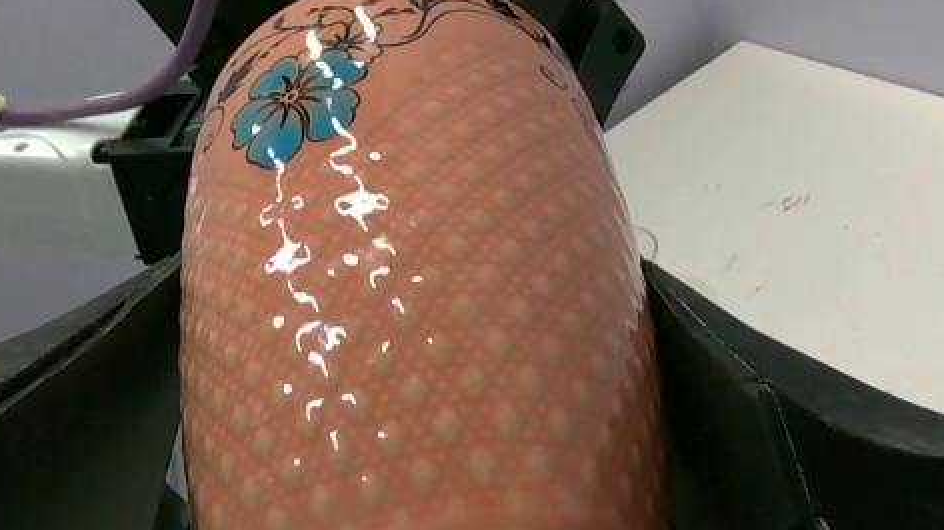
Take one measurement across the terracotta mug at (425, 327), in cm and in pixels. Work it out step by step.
Real size ~ 6.4 cm
Edges: (182, 347), (645, 309)
Size in the image = sqrt((645 - 182)**2 + (347 - 309)**2) = 465 px
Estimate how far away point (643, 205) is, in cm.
75.8
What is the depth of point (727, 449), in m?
0.094
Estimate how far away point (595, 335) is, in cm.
9.7
